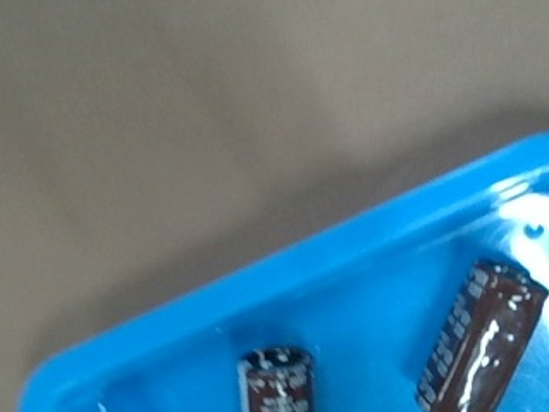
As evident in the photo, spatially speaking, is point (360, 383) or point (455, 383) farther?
point (360, 383)

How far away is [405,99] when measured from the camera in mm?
258

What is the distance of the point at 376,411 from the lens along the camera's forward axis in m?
0.276

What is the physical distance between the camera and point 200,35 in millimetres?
265

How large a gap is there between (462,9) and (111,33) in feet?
0.450

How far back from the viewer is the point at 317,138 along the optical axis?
26.5cm

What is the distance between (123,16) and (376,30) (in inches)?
3.95

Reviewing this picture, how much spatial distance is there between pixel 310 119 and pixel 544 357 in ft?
0.436

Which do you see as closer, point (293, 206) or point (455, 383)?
point (455, 383)

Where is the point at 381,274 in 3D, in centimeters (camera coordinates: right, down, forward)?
(4.3, 2.8, 26.6)

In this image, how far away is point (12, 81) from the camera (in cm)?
27.9

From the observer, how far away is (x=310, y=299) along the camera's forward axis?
0.272m

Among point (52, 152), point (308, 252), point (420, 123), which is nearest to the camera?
point (308, 252)

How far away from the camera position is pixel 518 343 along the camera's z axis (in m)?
0.238

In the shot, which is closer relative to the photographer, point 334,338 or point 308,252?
point 308,252

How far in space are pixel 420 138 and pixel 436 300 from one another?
0.212 feet

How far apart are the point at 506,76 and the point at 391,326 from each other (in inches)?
4.21

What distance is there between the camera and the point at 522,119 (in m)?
0.253

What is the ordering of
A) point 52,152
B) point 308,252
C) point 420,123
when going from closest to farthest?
point 308,252 → point 420,123 → point 52,152

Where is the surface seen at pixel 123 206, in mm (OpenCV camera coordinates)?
(-63, 0, 280)

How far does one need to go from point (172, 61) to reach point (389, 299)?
5.07 inches

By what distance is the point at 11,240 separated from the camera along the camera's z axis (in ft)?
0.952

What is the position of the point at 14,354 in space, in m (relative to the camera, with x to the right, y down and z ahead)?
(-0.117, 0.067, 0.298)
